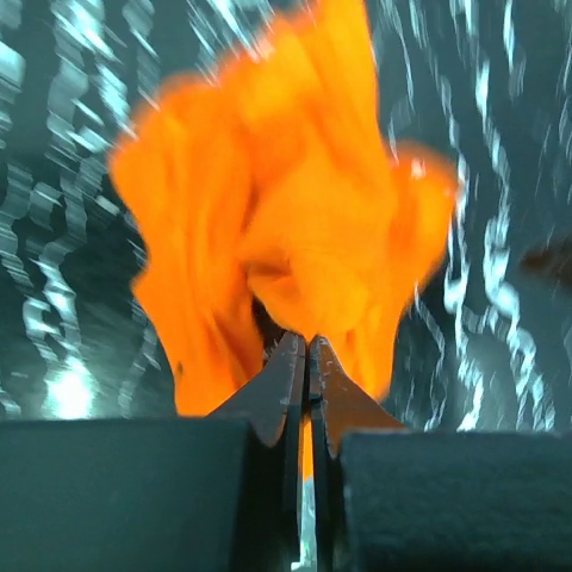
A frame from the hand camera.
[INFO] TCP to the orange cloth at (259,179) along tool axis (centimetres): 19.0
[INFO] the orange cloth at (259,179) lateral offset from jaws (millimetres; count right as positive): -39
